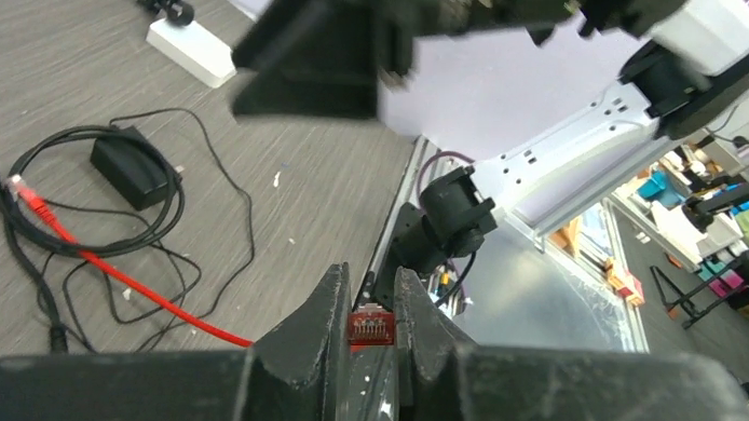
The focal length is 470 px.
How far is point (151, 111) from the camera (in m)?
0.519
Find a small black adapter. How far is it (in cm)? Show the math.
Position in the image: (130, 170)
Edge pixels: (99, 138), (162, 201)
Apparent size = sqrt((162 - 99)**2 + (201 - 138)**2) = 89 px
Physical size ~ 7.8 cm
Distance = focal length * physical size / apparent size = 470 * 7.8 / 89 = 41.2 cm
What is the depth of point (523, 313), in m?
0.721
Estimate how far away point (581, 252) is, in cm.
97.8
